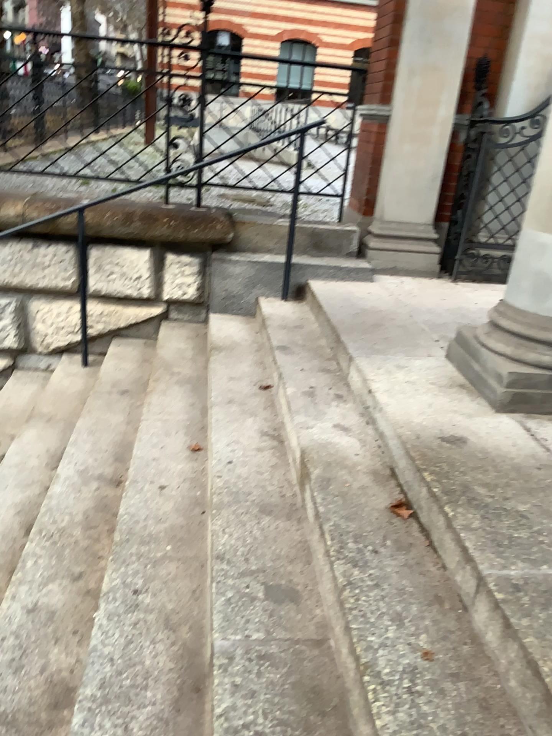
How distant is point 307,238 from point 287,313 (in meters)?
0.84

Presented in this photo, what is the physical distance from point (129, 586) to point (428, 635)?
94cm

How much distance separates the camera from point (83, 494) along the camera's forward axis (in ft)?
8.31

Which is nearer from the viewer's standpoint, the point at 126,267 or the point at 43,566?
the point at 43,566

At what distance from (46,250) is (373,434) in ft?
8.85

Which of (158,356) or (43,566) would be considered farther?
(158,356)

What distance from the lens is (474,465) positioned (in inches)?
77.4

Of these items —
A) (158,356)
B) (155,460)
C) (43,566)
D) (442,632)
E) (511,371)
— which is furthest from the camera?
(158,356)

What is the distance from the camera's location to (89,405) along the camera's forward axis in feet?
11.3

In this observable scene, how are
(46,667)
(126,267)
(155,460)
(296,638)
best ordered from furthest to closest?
(126,267) > (155,460) > (46,667) > (296,638)

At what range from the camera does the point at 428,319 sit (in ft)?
11.3

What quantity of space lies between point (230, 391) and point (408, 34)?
2.72 m

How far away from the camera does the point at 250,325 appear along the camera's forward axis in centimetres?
392

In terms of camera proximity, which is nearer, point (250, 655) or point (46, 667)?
point (250, 655)

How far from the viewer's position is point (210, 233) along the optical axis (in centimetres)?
403

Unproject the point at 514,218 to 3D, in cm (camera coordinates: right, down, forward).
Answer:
(173, -102, 439)

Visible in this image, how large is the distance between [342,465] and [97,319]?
2.60m

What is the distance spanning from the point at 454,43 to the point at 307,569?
3.59 metres

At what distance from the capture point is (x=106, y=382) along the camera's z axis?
368cm

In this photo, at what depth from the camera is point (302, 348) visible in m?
3.21

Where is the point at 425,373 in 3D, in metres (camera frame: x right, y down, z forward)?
(0.66, 0.06, 2.68)

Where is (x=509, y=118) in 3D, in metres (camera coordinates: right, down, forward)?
(1.60, -1.66, 4.17)

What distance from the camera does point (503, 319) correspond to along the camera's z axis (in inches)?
97.5
